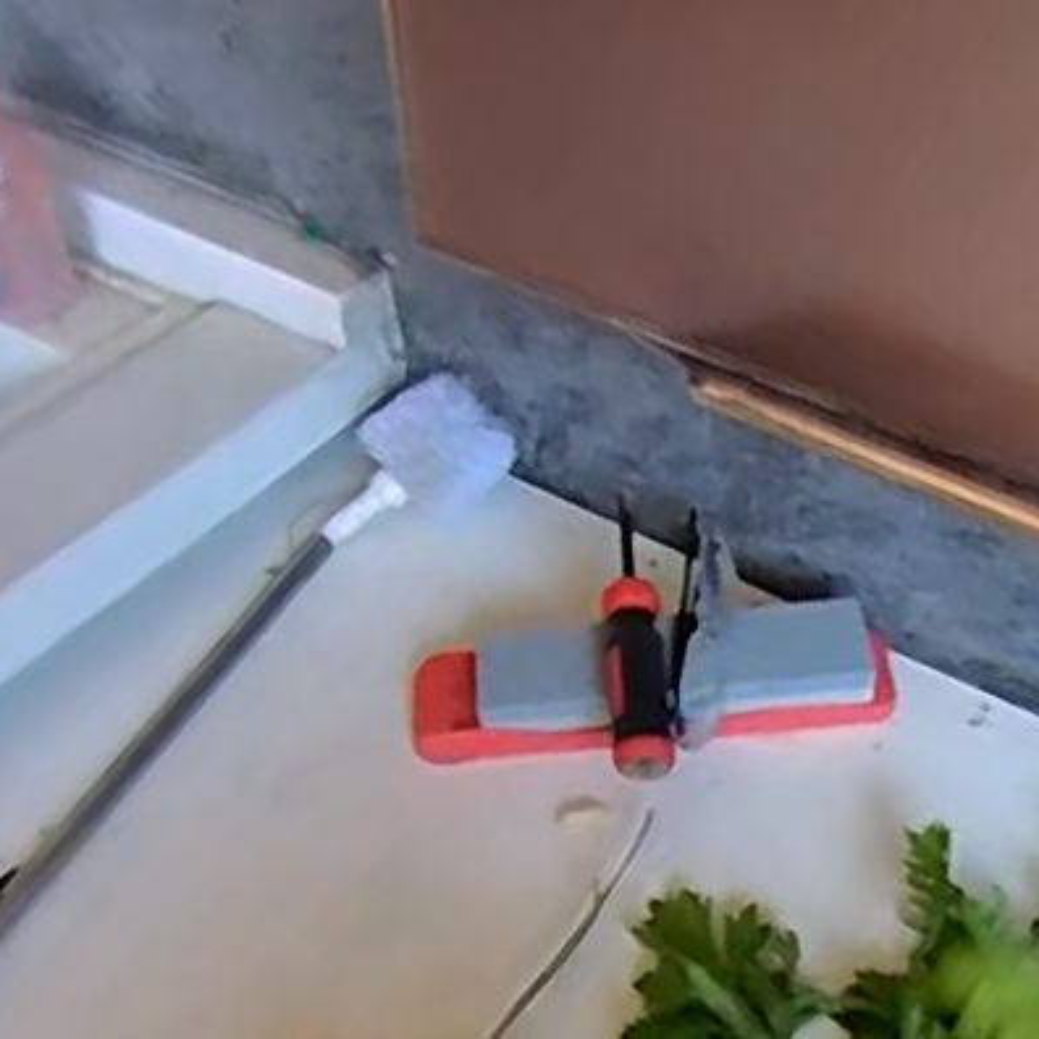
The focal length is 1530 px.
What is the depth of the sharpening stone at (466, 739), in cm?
77.2
